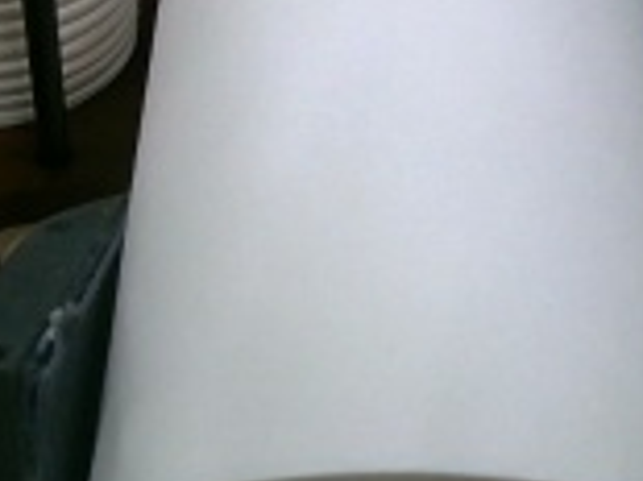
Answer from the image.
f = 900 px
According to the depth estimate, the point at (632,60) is 79 mm from the camera.
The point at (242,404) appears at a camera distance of 61 mm.
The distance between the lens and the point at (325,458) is 57 mm.
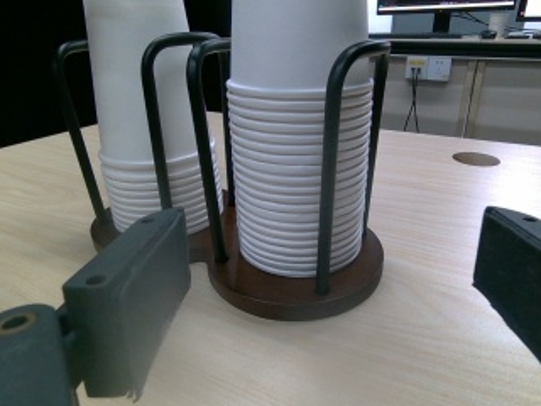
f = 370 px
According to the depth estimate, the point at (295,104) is 158 mm from the camera.
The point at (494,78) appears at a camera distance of 1321 mm.
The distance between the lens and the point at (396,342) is 168 mm.
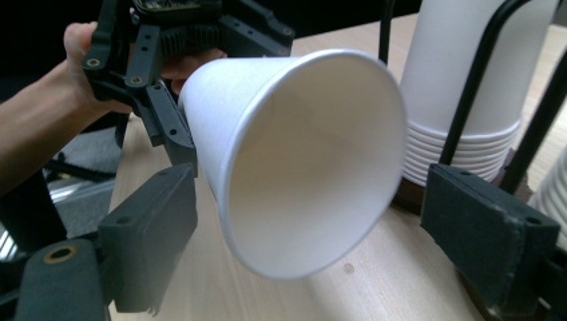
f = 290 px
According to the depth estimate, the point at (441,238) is 88 mm from the camera.
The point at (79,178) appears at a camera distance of 1101 mm.
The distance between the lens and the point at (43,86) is 220 mm.
